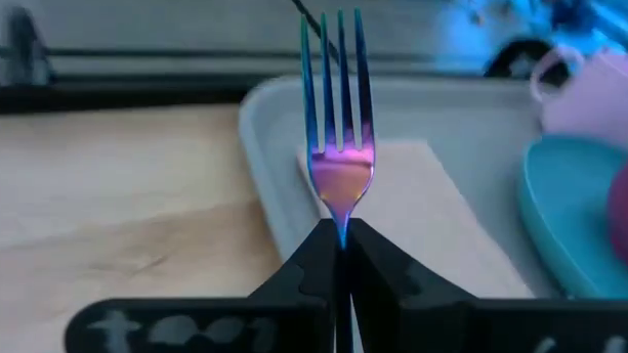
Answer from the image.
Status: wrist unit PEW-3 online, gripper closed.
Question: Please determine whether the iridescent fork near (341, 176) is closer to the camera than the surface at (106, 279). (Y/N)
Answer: Y

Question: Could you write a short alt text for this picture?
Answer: A shiny rainbow-coloured fork held upright in a black gripper, with a pale tray blurred behind it.

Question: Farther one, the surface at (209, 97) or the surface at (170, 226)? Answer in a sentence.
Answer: Of the surface at (209, 97) and the surface at (170, 226), the camera is farther from the surface at (209, 97).

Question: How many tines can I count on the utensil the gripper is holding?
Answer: It has four tines.

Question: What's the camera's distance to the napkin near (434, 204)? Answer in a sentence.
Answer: By my estimate, the napkin near (434, 204) is 24.8 centimeters from the camera.

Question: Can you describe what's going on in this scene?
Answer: A black gripper is holding a fork with a purple and blue metallic sheen, tines pointing up. Behind it, out of focus, a grey tray with a pale flat item on it rests on a light wood-toned surface. A teal dish and a pale pink object are at the right.

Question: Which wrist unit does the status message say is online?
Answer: PEW-3

